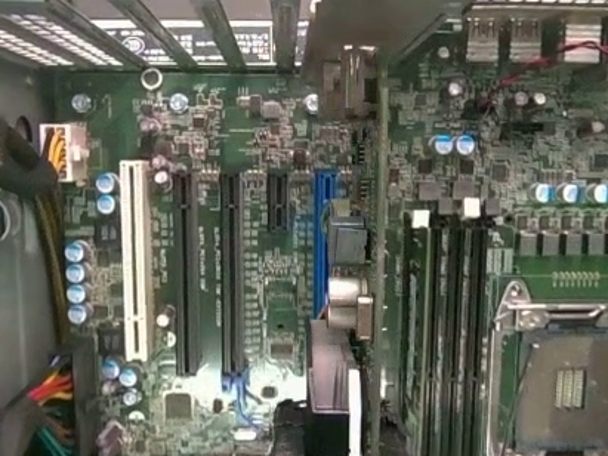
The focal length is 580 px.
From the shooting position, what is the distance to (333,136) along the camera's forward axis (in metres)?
0.26

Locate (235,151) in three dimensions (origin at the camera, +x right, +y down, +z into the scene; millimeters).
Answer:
(-30, -33, 255)

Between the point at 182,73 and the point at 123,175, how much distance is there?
51 mm

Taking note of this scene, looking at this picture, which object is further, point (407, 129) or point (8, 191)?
point (407, 129)

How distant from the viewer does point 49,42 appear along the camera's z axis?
0.631 feet

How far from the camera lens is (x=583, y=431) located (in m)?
0.27

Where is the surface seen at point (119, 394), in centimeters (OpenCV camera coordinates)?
(-8.4, 7.6, 26.3)

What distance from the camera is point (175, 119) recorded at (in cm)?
25.3

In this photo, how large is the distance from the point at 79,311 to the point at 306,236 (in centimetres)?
10.4

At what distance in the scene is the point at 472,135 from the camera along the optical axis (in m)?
0.26

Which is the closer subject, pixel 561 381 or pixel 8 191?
pixel 8 191

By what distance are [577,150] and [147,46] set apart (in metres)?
0.19

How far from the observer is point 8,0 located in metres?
0.14

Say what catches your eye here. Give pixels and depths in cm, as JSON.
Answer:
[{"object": "motherboard", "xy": [262, 175], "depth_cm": 25.6}, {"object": "graphics card", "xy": [335, 434], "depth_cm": 12.1}]

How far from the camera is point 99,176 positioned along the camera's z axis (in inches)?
9.76

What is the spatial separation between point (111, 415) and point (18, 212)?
0.346 ft

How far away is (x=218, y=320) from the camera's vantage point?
0.26m
